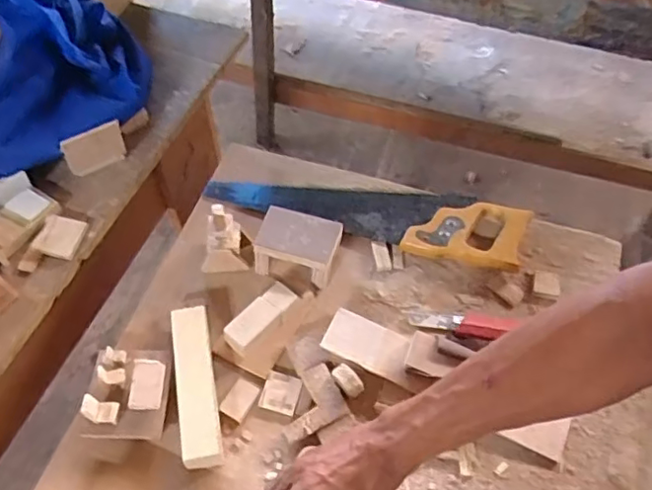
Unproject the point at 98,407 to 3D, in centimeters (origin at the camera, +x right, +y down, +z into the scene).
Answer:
(-22.5, 16.0, 58.2)

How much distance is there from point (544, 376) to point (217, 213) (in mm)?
389

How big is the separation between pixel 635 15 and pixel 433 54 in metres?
0.918

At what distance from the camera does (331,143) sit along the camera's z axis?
1930mm

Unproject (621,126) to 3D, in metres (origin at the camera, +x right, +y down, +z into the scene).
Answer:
(0.950, -0.379, 1.961)

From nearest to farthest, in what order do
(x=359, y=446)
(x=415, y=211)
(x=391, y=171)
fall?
(x=359, y=446), (x=415, y=211), (x=391, y=171)

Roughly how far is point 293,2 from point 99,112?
5.203ft

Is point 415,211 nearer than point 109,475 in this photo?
No

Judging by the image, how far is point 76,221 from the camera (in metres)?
0.723

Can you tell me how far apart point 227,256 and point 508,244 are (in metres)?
0.343

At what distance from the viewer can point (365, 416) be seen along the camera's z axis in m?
0.622

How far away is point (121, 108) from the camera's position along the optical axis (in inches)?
30.83

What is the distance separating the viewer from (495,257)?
0.711m

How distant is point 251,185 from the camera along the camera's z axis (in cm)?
79.5

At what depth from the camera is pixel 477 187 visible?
1.860 metres

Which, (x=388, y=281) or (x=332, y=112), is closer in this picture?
(x=388, y=281)

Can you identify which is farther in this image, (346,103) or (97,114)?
(346,103)

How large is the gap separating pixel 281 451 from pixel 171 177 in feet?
1.763

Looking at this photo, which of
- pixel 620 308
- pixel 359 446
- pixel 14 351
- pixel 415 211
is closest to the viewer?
pixel 620 308

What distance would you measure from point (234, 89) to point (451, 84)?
74.3 centimetres

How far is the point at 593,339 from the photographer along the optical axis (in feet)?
1.358

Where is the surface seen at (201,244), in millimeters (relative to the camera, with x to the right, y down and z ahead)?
(-157, -1, 750)

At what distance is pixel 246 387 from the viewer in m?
0.628
